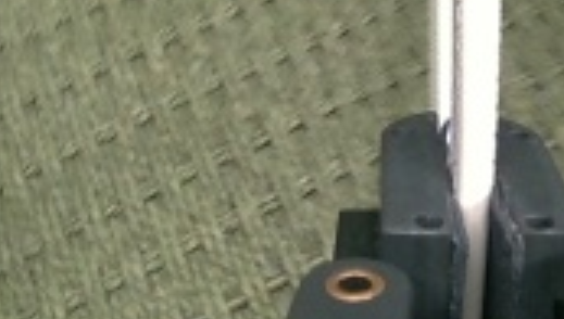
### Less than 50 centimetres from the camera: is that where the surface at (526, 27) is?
Yep.

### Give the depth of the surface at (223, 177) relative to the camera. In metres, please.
0.238 metres.

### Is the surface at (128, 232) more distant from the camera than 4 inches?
Yep.

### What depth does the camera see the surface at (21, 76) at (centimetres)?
26.2 centimetres.

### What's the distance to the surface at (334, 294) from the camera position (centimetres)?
7.2 centimetres.

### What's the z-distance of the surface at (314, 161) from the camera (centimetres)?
23.6 centimetres.

